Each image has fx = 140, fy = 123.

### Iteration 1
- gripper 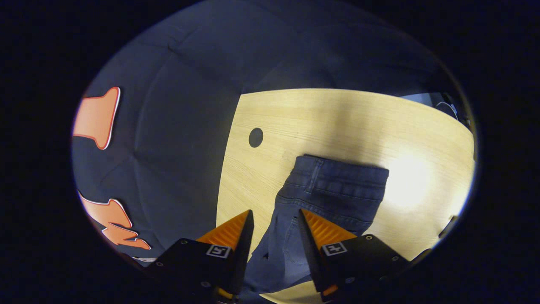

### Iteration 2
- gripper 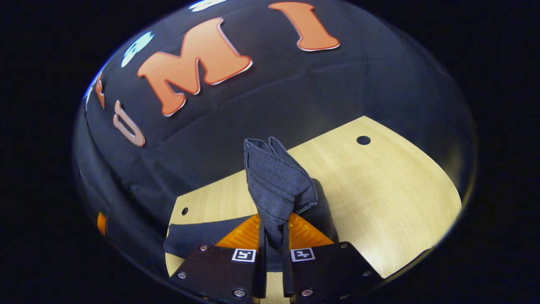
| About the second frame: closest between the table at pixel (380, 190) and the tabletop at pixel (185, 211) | The table |
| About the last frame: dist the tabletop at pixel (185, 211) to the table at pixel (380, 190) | 83.1 centimetres |
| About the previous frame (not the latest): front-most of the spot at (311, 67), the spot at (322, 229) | The spot at (322, 229) |
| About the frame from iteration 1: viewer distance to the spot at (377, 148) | 17.6 centimetres |
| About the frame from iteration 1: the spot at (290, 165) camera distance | 28.9 centimetres |
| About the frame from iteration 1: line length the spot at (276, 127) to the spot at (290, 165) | 11.4 centimetres |
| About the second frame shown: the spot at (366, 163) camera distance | 35.0 centimetres |
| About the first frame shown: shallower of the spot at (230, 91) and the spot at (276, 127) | The spot at (276, 127) |
